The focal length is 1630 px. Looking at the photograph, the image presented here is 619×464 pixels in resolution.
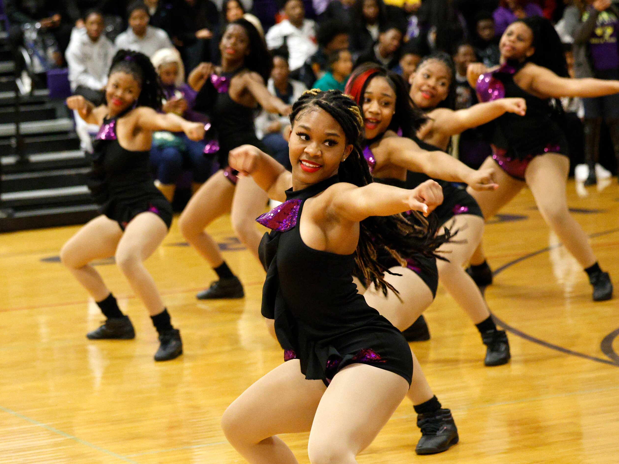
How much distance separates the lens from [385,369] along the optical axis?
4598mm

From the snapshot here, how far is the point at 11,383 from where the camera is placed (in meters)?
8.12

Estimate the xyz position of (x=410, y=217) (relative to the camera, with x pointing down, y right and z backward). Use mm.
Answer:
(-60, 425, -6836)

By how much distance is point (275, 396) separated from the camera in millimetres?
4702

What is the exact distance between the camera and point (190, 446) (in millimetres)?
6296

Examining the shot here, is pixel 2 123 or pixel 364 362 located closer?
pixel 364 362

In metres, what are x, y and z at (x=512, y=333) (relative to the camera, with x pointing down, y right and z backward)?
(0.56, 1.12, -8.93)

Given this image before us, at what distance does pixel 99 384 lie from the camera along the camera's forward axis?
800 centimetres

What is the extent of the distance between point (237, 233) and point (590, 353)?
2852mm

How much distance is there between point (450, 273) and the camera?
7645mm

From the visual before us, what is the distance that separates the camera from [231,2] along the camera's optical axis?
1918 cm

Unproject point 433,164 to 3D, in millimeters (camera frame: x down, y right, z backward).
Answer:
(-253, 464, -6106)

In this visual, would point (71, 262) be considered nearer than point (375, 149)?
No

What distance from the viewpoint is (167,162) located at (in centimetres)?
1750

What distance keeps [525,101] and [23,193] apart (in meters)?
9.60

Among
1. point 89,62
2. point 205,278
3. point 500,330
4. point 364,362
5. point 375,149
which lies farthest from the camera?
point 89,62

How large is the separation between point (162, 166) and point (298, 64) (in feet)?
12.2

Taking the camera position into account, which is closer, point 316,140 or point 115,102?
point 316,140

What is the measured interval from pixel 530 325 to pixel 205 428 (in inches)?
120

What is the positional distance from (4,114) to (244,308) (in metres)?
9.99

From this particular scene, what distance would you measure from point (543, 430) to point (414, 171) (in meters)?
1.30

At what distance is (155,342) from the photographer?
30.9 feet

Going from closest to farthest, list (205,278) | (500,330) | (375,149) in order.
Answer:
(375,149) < (500,330) < (205,278)
